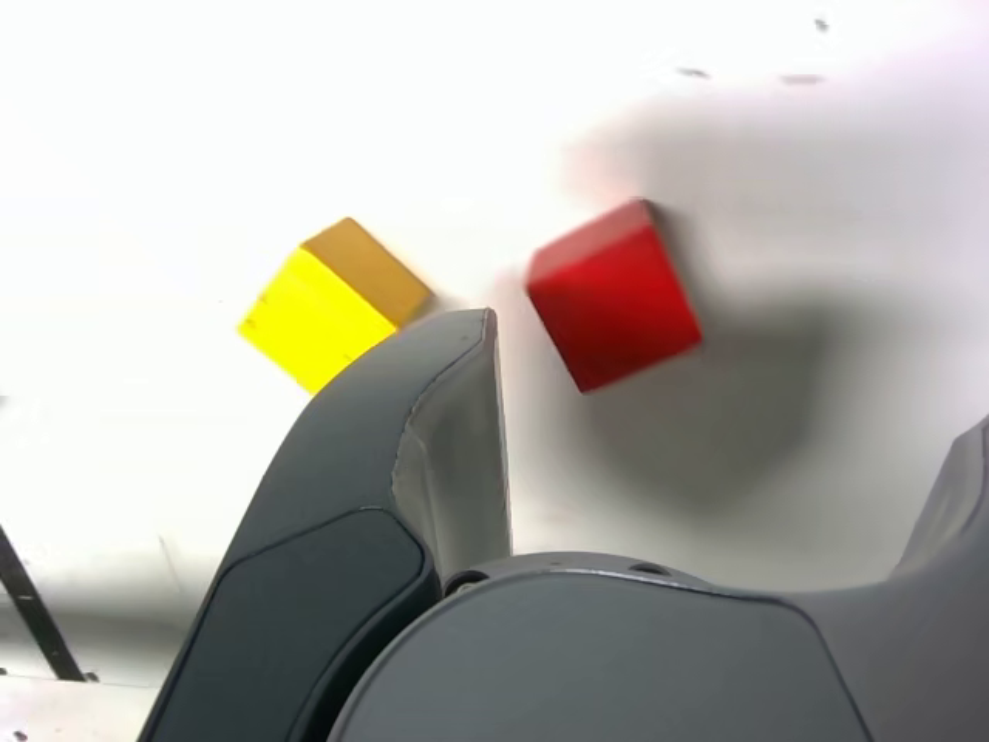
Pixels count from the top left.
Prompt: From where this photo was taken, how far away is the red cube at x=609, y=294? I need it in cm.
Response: 17.3

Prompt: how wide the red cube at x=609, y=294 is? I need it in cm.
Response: 4.0

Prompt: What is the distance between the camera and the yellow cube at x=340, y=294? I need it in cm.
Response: 18.4

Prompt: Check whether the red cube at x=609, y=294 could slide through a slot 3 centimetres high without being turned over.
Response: no

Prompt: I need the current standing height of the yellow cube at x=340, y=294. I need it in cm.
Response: 4.1

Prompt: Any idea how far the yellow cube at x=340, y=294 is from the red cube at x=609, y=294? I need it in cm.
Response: 8.1

